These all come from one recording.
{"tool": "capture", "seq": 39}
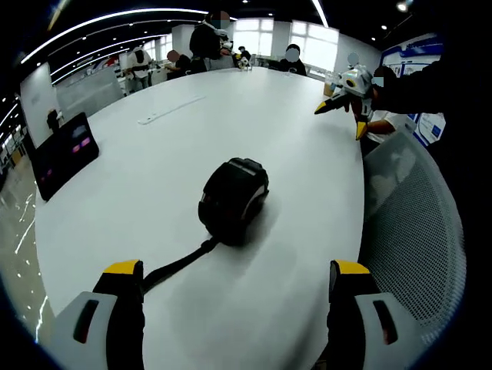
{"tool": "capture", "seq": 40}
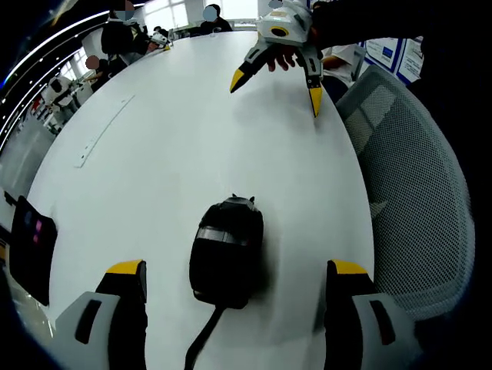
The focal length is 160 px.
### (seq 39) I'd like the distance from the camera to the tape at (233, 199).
5.6 inches from the camera.

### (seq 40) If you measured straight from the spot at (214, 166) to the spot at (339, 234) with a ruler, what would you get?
Looks like 7.7 inches.

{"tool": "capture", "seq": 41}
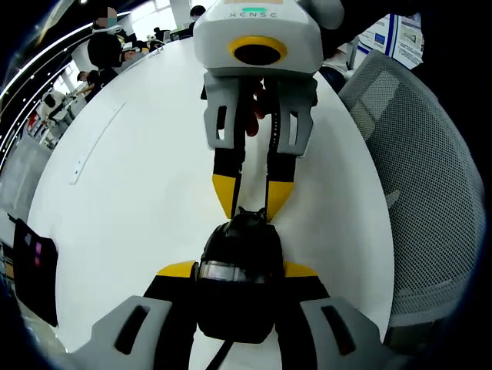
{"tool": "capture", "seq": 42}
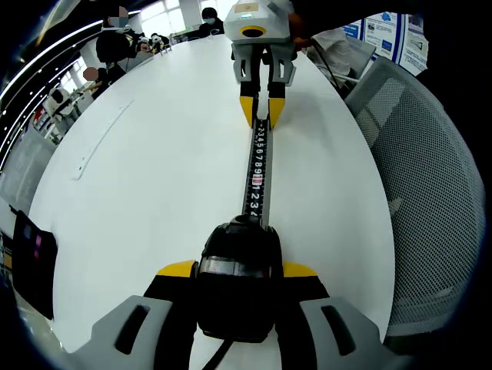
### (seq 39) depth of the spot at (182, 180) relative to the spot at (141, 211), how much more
I'd say 1.9 inches.

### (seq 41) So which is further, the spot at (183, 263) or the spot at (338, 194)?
The spot at (338, 194) is deeper.

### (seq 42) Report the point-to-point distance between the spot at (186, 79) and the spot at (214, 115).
Approximately 10.4 inches.

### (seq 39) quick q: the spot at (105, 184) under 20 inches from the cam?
Yes.

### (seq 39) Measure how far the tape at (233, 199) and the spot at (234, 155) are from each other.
That's roughly 7.3 inches.

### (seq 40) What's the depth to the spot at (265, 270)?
6.4 inches.

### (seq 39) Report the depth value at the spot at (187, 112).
It's roughly 18.4 inches from the lens.

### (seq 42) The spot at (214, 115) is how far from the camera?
It's 10.6 inches away.

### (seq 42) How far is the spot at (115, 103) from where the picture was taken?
Approximately 16.8 inches.

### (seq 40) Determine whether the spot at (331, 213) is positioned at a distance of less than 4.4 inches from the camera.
No.

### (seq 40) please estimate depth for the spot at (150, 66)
Estimated at 23.1 inches.

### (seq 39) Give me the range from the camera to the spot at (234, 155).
Somewhere near 12.3 inches.

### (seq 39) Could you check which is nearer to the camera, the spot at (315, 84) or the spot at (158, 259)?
The spot at (158, 259), I think.

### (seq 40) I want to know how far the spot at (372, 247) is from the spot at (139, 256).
Estimated: 12.4 inches.

